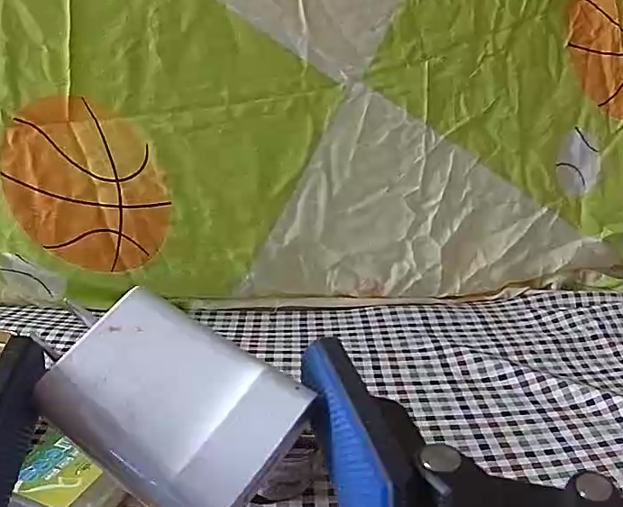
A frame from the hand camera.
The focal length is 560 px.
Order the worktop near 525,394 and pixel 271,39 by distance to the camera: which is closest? The worktop near 525,394.
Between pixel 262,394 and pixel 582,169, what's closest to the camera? Pixel 262,394.
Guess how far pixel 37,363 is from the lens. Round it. Approx. 4 inches.
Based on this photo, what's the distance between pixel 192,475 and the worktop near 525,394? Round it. Approx. 13 inches.
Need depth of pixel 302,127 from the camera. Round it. Approx. 19 inches.
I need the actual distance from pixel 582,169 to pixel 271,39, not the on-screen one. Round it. Approx. 14 inches.
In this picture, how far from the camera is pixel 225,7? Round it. Approx. 17 inches.
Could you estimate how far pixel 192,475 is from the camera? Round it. Approx. 4 inches.
